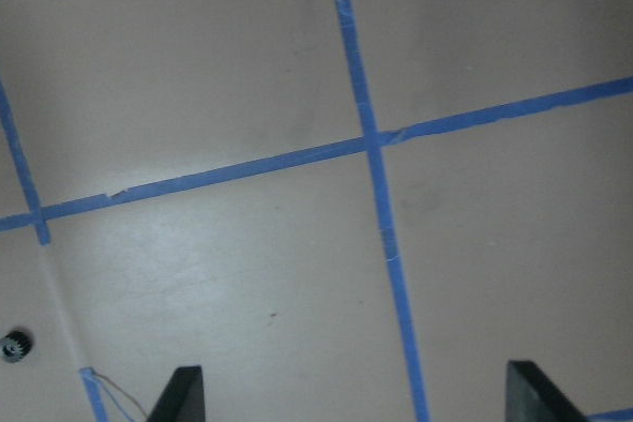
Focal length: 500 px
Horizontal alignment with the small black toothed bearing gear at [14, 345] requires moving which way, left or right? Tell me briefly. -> Left, I think.
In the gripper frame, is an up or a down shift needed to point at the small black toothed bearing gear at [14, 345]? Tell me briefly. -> It's down in the gripper's frame.
